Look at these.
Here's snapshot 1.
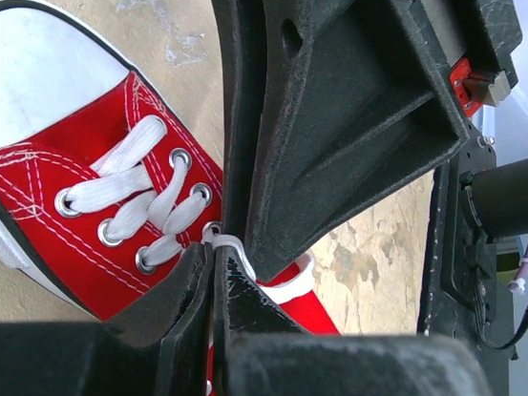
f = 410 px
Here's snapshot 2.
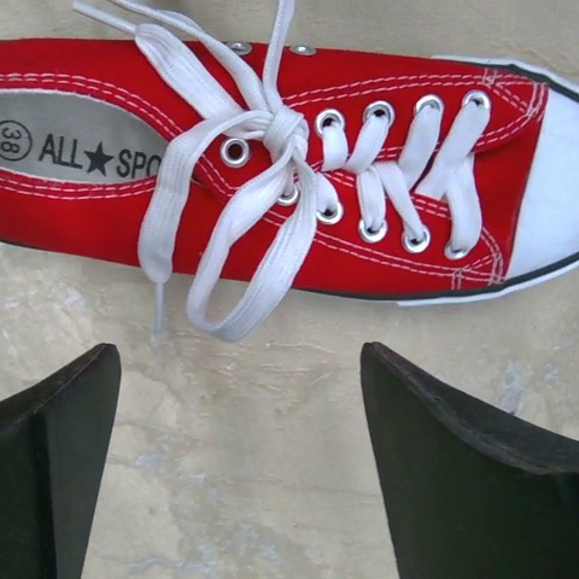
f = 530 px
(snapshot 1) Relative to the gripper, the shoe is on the left.
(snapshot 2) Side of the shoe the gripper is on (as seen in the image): left
